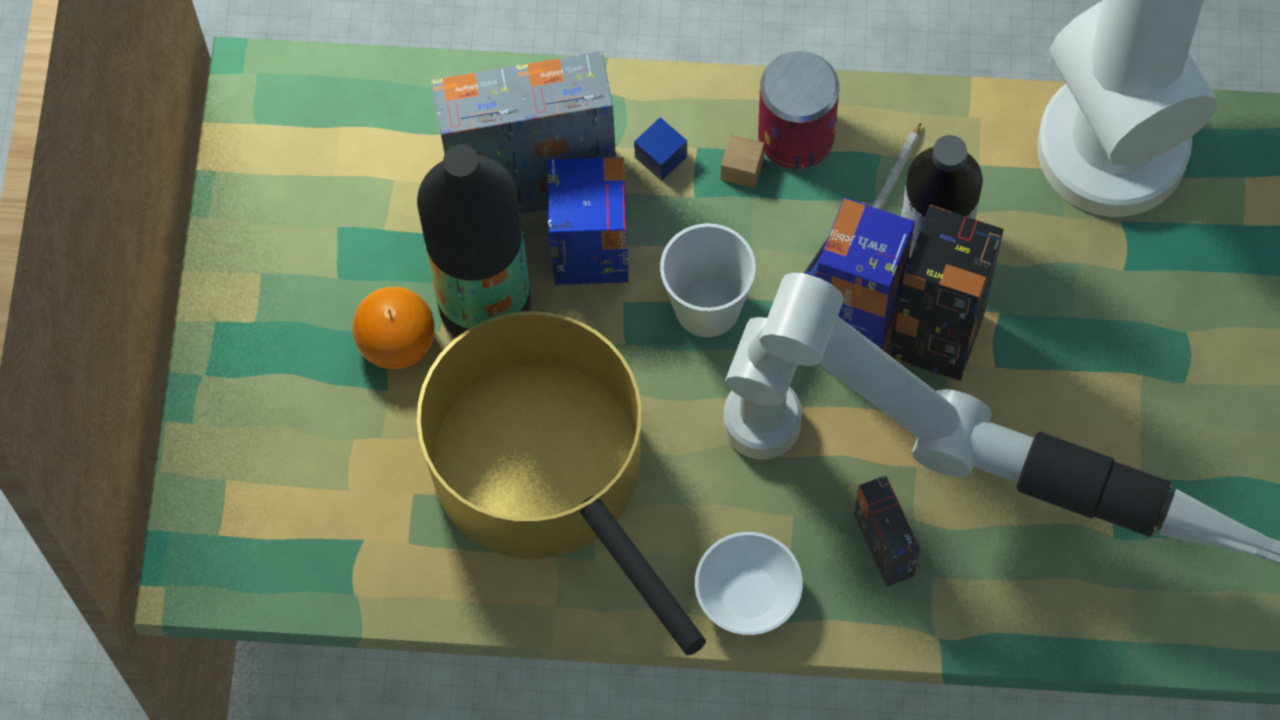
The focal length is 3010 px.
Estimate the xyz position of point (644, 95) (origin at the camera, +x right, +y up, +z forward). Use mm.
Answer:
(4, 257, 2923)

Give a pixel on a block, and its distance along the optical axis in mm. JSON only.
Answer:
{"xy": [742, 161], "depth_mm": 2857}

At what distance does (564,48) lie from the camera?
11.952 ft

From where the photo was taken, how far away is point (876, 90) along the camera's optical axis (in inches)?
114.98

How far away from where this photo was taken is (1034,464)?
2631 mm

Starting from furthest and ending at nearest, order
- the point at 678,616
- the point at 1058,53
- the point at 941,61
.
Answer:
the point at 941,61, the point at 1058,53, the point at 678,616

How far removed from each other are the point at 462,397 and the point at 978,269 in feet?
1.660

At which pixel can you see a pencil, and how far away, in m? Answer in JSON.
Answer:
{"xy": [896, 168], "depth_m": 2.879}

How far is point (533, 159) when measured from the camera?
277.3cm

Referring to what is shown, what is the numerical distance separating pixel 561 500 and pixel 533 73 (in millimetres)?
391

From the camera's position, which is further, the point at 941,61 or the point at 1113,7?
the point at 941,61

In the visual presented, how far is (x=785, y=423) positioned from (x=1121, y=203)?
38.9 centimetres

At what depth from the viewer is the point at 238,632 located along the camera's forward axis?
2.730 meters

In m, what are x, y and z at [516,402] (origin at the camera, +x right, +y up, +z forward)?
(-0.115, -0.040, 2.802)

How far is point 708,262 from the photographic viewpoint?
282.0 cm

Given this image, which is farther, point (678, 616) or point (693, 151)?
point (693, 151)

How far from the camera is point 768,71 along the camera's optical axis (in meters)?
2.807

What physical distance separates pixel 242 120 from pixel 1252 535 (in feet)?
3.421

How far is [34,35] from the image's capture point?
2366mm
